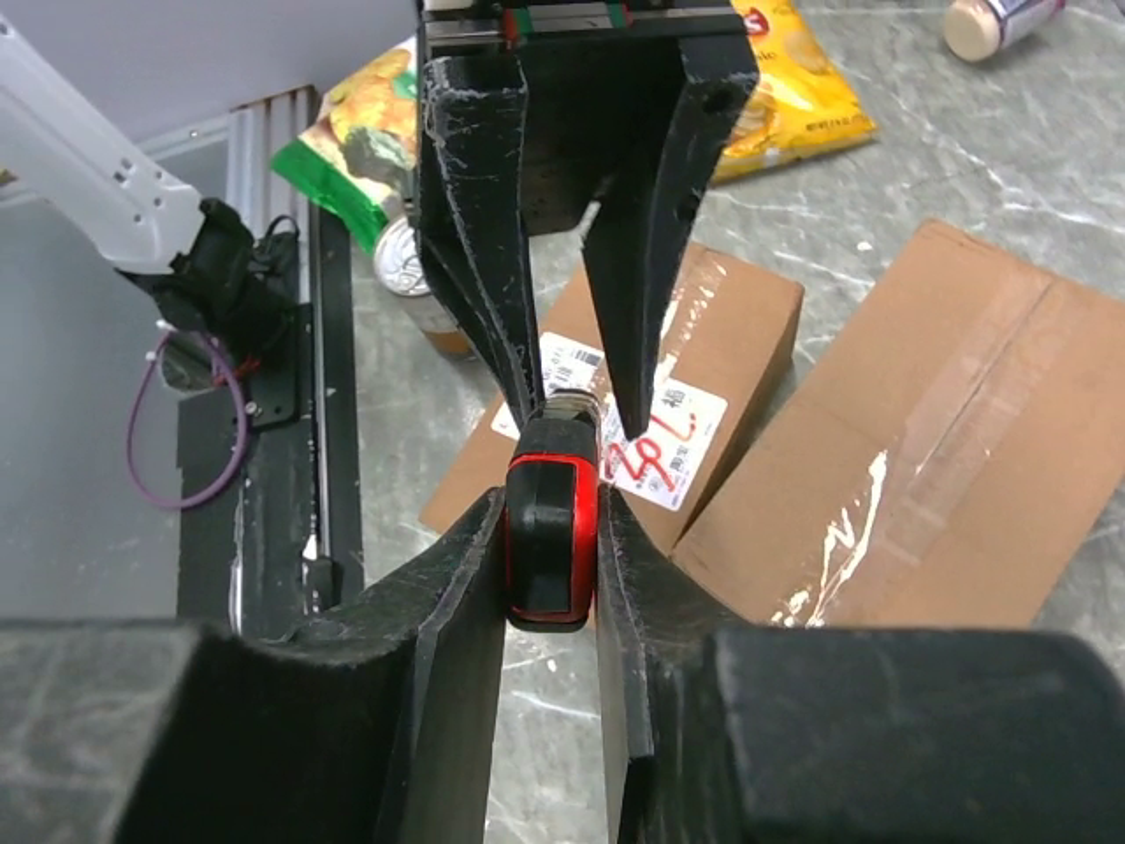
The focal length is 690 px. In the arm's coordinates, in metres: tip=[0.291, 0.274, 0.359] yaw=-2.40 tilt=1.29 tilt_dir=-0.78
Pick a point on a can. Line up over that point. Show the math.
Can: at (399, 273)
Going straight down, the gripper lands at: (551, 503)
Offset right in the image ≈ -0.168 m
Offset up in the image ≈ 0.245 m
Image right, in the arm's axes = (cos(yaw), sin(yaw)) = (cos(-2.40), sin(-2.40)) = (-0.737, -0.675)
Image up, in the arm's axes = (-sin(yaw), cos(yaw)) = (0.675, -0.737)
Move = offset right × image right + offset up × image up = -0.168 × (-0.737, -0.675) + 0.245 × (0.675, -0.737) = (0.289, -0.067) m
New position = tip + move = (0.291, 0.274) + (0.289, -0.067) = (0.580, 0.207) m
Length of the move = √(0.289² + (-0.067)²) = 0.297 m
Lined up to begin with (within 0.02 m)? 0.297 ≥ 0.02, so no
